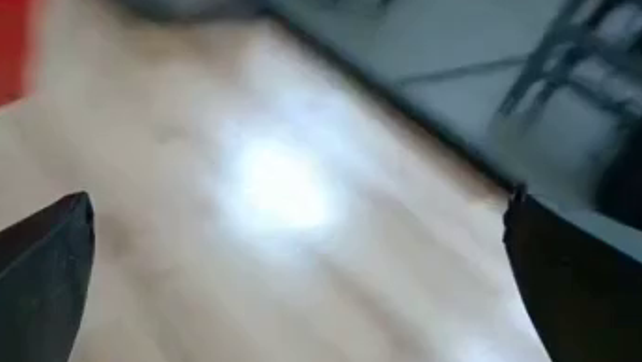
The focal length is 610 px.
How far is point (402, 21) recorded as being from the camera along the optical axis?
3.440 meters

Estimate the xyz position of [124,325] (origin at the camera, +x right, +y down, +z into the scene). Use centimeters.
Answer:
(-9.7, 7.1, 29.8)

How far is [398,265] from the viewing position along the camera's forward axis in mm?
424

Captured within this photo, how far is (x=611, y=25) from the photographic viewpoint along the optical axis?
2.830 m

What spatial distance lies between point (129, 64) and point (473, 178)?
0.319 m

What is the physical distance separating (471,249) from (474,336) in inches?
3.54

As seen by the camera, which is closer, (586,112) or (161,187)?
(161,187)

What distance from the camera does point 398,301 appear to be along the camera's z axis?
397mm

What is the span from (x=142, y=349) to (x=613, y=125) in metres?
3.299

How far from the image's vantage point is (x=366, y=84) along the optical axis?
2.073ft

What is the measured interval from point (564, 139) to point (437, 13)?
1216mm

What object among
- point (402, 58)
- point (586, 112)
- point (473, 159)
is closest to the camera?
point (473, 159)

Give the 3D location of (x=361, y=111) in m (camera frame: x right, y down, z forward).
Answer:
(0.037, -0.068, 0.587)

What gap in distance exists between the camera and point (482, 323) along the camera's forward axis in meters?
0.413

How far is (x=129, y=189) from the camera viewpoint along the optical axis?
0.373 m

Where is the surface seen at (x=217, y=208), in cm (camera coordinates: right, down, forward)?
(-6.8, 1.7, 39.3)

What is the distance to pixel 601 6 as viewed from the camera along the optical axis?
280.9 cm

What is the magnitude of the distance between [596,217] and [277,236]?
0.308m

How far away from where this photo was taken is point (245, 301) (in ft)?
1.127

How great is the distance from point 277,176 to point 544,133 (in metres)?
2.744

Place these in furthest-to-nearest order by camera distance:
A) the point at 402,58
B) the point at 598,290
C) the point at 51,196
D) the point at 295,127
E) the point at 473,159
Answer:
the point at 402,58
the point at 473,159
the point at 295,127
the point at 51,196
the point at 598,290

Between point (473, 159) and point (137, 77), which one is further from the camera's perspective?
point (473, 159)

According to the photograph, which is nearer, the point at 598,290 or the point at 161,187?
the point at 598,290
